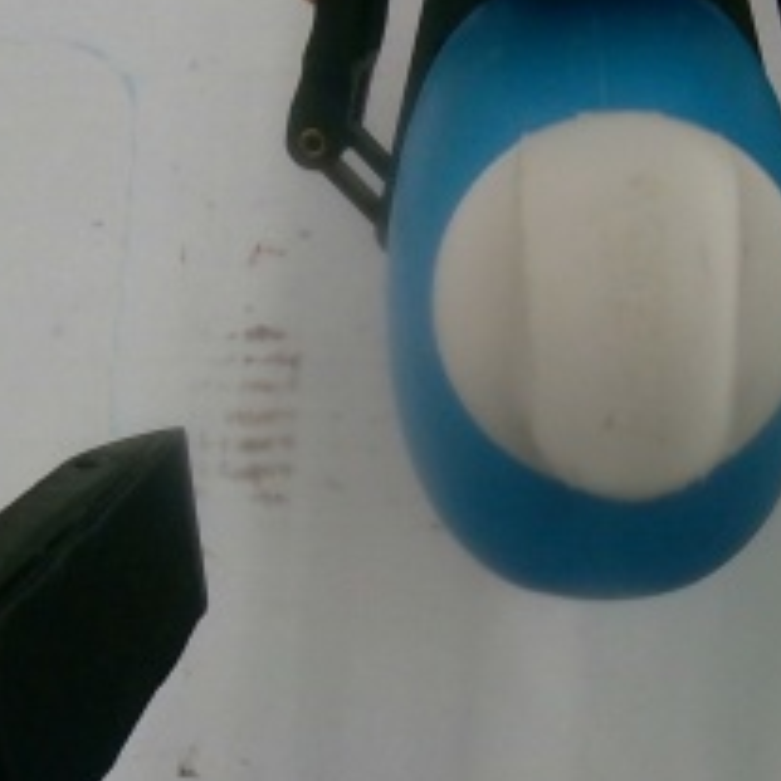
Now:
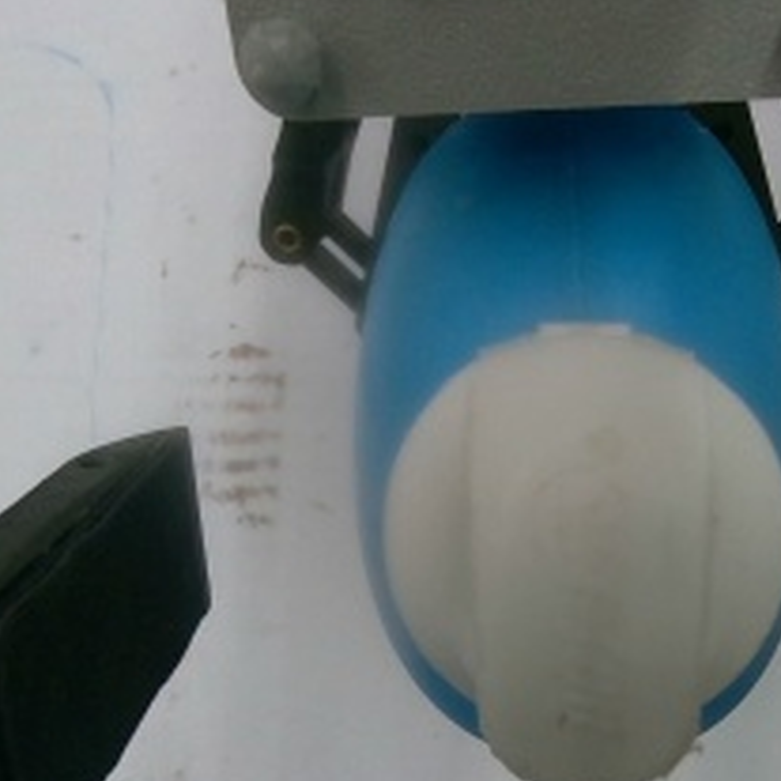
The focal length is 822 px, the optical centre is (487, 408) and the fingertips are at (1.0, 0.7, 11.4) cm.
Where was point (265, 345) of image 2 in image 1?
[280, 327]
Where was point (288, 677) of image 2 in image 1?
[300, 653]
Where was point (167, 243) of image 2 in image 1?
[186, 229]
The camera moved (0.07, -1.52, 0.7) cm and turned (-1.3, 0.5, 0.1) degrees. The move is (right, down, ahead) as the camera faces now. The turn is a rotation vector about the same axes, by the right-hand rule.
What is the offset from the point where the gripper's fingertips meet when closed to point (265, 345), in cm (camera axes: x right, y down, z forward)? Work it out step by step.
Match in image 1: (280, 327)
Lens distortion: small
With the camera's turn undone = (280, 327) rotated by (1.3, -0.5, -0.1) degrees = (272, 308)
Parallax in y = 308 − 345 = -37 px
Pixels from centre = 308 − 408 = -100 px
Depth = (focal length × move down − pixels from centre × move ahead) / parallax = (822 × (-1.52) − (-100) × 0.7) / (-37) = (-1249.44 − (-70)) / (-37) = -1179.44 / (-37) = 31.9 cm
Right of the camera = (x − centre x) × depth / focal length = (265 − 487) × 31.9 / 822 = -8.6 cm
Down from the camera = (y − centre y) × depth / focal length = (345 − 408) × 31.9 / 822 = -2.4 cm
From the fingertips = (right, down, depth) − fingertips = (-8.6, -2.4, 31.9) − (1.0, 0.7, 11.4) = (-9.6, -3.1, 20.5) cm
Between the fingers? no
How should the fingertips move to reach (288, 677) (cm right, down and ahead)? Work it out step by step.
Match in image 1: (300, 653)
Lens distortion: small
With the camera's turn undone = (300, 653) rotated by (1.3, -0.5, -0.1) degrees = (294, 634)
Parallax in y = 634 − 677 = -43 px
Pixels from centre = 634 − 408 = 226 px
Depth = (focal length × move down − pixels from centre × move ahead) / parallax = (822 × (-1.52) − 226 × 0.7) / (-43) = (-1249.44 − 158.2) / (-43) = -1407.64 / (-43) = 32.7 cm
Right of the camera = (x − centre x) × depth / focal length = (288 − 487) × 32.7 / 822 = -7.9 cm
Down from the camera = (y − centre y) × depth / focal length = (677 − 408) × 32.7 / 822 = 10.7 cm
From the fingertips = (right, down, depth) − fingertips = (-7.9, 10.7, 32.7) − (1.0, 0.7, 11.4) = (-8.9, 10.0, 21.3) cm
Between the fingers? no
